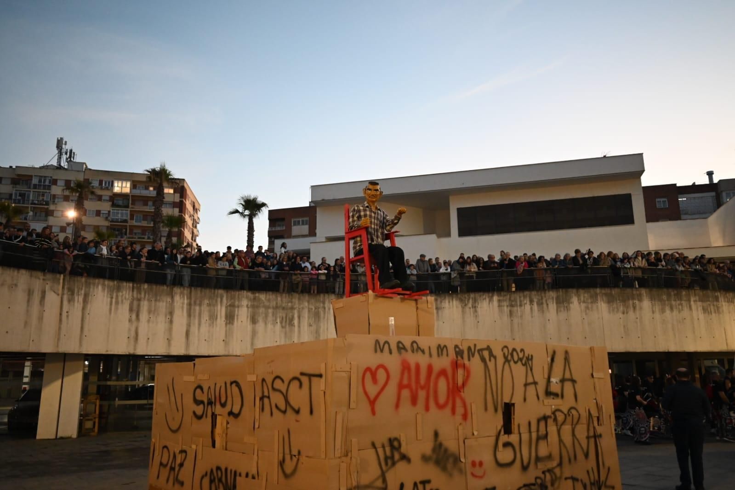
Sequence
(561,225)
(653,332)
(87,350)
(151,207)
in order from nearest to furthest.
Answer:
(87,350) < (653,332) < (561,225) < (151,207)

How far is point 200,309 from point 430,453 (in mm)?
13781

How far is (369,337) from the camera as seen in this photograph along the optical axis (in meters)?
5.70

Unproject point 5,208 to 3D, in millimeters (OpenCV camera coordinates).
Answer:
(-32728, -3260, 49531)

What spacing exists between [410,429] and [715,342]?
61.5ft

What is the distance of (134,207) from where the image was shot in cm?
7262

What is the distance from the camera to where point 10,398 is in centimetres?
1903

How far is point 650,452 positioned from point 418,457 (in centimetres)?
1004

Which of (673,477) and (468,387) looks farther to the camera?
(673,477)

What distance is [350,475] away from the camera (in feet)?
17.1

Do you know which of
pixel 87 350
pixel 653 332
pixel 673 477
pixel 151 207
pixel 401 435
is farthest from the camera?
pixel 151 207

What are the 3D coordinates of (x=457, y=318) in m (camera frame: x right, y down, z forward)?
(3.27, 2.68, 20.02)

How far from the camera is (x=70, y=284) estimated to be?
16.0 metres

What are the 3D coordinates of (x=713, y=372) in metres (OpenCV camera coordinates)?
(12.70, 4.68, 20.11)

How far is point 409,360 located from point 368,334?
0.52m

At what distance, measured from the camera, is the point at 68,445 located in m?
15.8

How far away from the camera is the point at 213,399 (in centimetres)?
703

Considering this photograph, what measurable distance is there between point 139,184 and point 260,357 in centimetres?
7331

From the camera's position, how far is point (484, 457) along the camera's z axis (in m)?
6.37

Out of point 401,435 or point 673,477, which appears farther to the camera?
point 673,477

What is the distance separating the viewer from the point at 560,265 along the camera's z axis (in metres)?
20.2

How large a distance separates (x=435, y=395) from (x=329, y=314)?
14.0 meters

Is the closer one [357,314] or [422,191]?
[357,314]
